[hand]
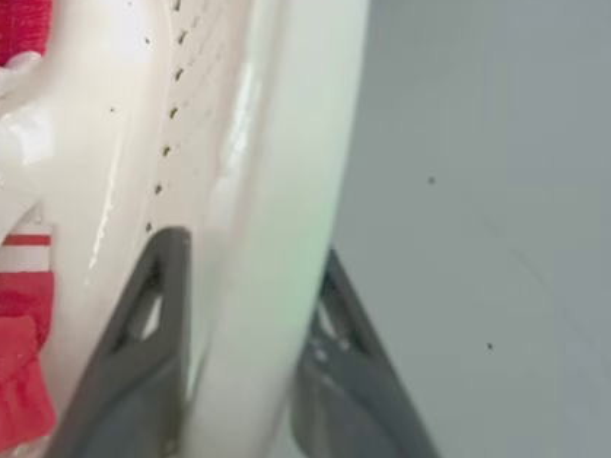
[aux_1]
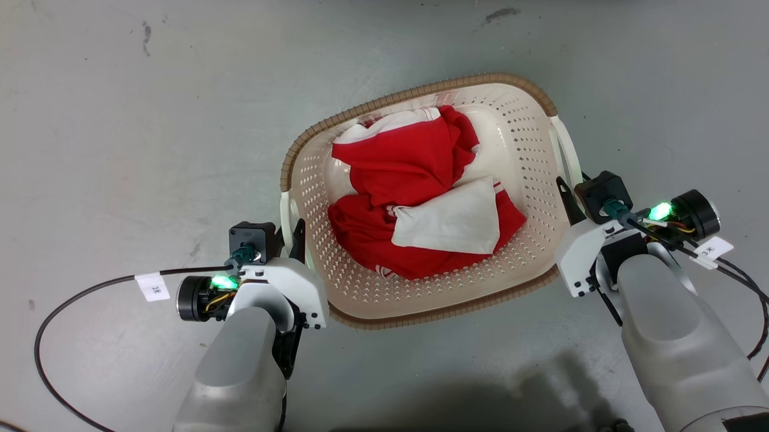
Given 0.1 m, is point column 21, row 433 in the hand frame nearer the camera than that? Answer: No.
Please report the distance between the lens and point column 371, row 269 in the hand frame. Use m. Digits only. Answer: 0.271
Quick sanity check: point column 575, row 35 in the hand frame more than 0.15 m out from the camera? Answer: Yes.
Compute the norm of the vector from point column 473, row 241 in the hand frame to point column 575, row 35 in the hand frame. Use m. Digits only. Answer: 0.089
